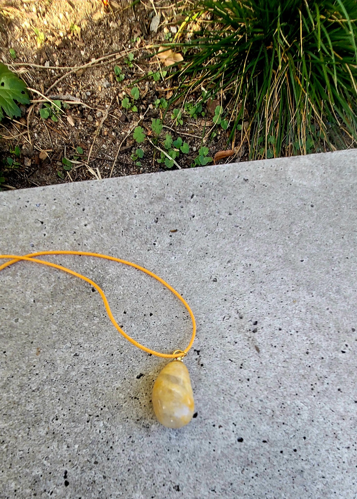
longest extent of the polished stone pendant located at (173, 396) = 0.029 m
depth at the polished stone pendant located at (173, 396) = 0.151 m
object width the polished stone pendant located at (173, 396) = 0.018 m
